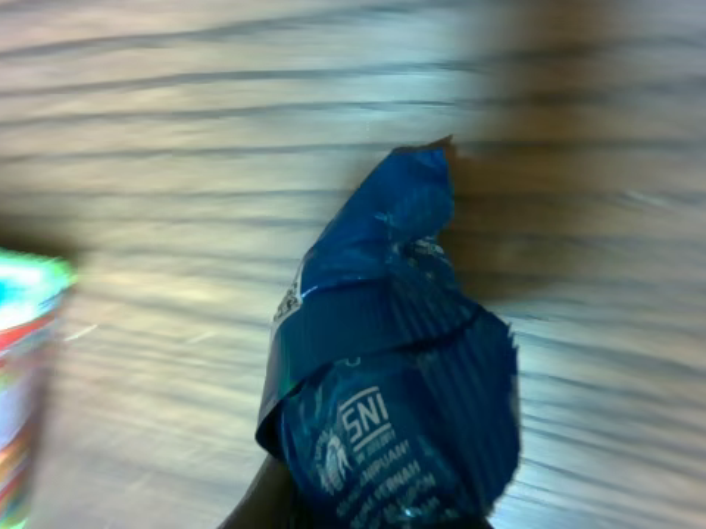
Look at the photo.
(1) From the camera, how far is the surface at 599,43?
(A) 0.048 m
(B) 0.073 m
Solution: (B) 0.073 m
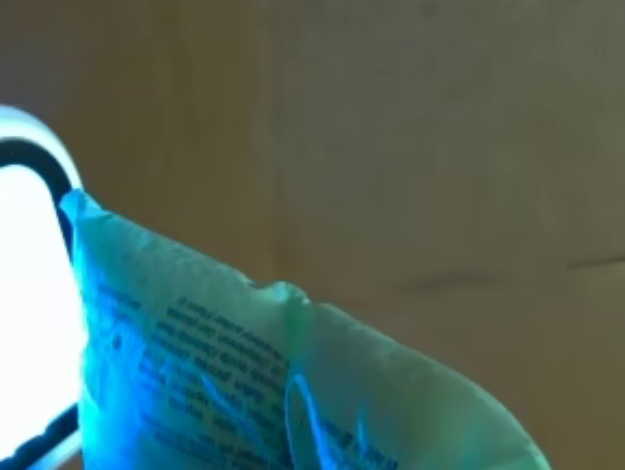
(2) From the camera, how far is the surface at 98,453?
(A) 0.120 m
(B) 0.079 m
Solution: (A) 0.120 m
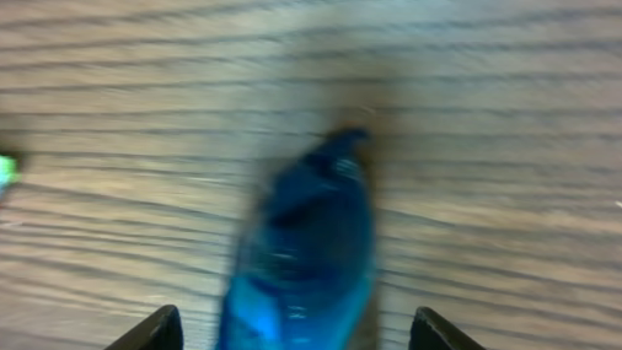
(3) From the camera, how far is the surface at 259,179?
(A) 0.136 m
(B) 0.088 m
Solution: (A) 0.136 m
